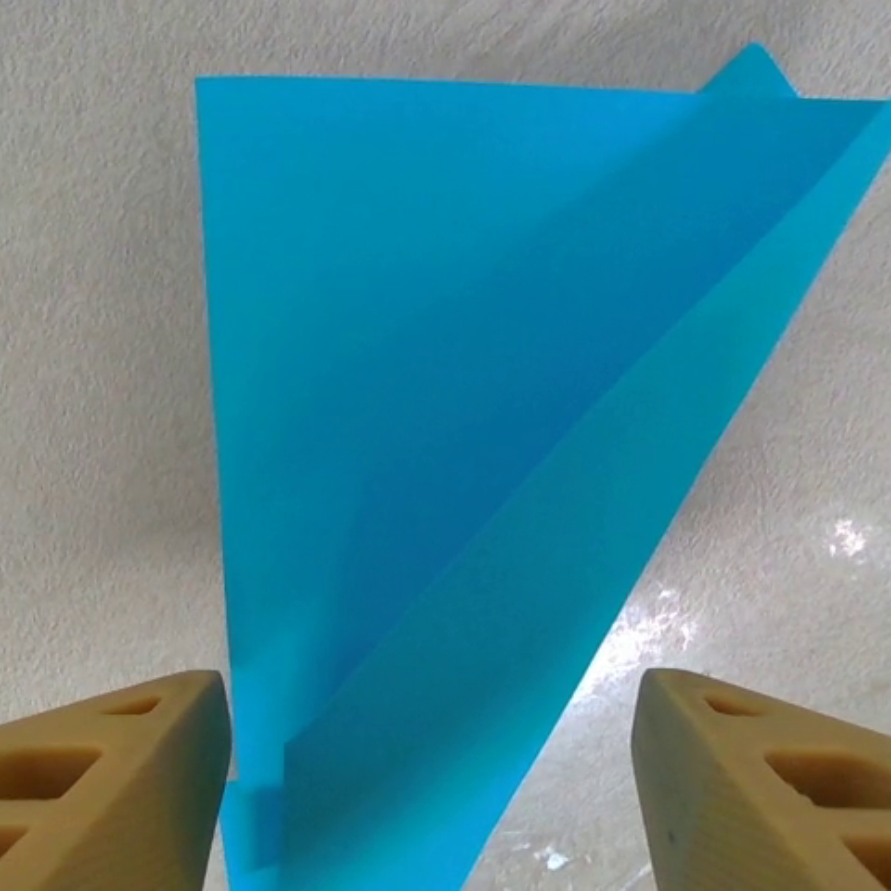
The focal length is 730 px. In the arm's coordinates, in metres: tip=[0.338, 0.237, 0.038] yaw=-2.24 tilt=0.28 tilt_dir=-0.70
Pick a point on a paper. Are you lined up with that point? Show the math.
Paper: at (500, 305)
Where the gripper would land: (433, 704)
Gap right in the picture ≈ 0.009 m
Gap up in the picture ≈ 0.050 m
Picture right, in the arm's axes = (cos(yaw), sin(yaw)) = (cos(-2.24), sin(-2.24)) = (-0.620, -0.784)
Picture up, in the arm's axes = (-sin(yaw), cos(yaw)) = (0.784, -0.620)
Move = gap right × picture right + gap up × picture up = 0.009 × (-0.620, -0.784) + 0.050 × (0.784, -0.620) = (0.034, -0.038) m
Target = tip + move = (0.338, 0.237) + (0.034, -0.038) = (0.372, 0.199) m
Length of the move = √(0.034² + (-0.038)²) = 0.051 m
Lined up (within 0.02 m)? 0.051 ≥ 0.02, so no
